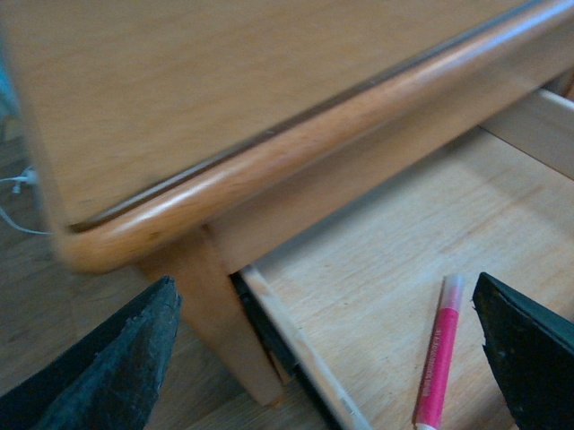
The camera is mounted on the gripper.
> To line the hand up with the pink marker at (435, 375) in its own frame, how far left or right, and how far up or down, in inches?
Right 4.1 in; down 6.6 in.
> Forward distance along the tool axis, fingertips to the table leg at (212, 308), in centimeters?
9.3 cm.
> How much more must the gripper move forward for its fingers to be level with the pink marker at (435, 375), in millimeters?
97 mm.
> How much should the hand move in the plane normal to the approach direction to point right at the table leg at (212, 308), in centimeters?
Left 5.7 cm; down 9.4 cm.
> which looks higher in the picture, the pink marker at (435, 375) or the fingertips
The fingertips.
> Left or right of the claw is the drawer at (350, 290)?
Right.
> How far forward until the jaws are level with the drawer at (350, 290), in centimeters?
17.5 cm.
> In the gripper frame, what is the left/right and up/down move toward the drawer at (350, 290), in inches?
Right 2.0 in; down 5.9 in.
